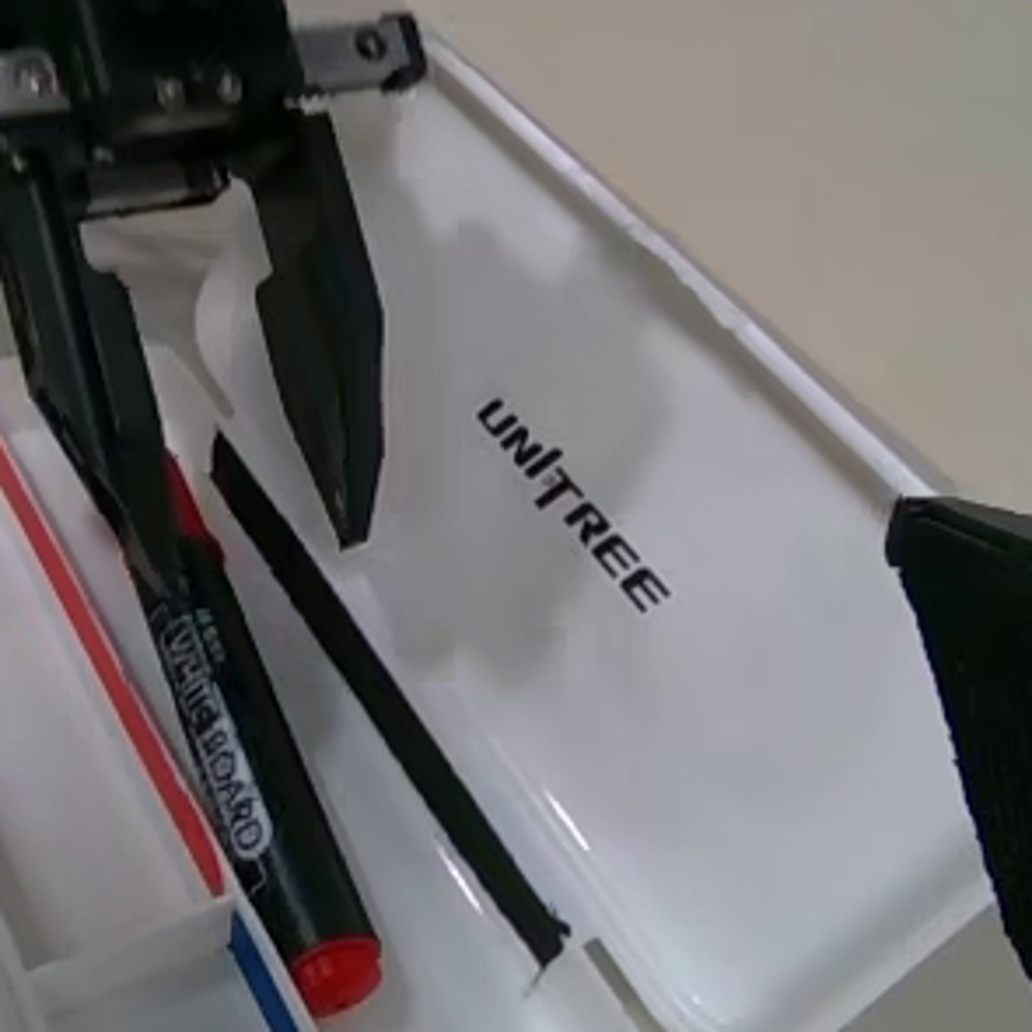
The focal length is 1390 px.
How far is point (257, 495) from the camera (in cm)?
29.7
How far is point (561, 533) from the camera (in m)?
0.265
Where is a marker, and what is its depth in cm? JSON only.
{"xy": [239, 746], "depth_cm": 24.0}
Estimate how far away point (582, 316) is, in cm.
26.2
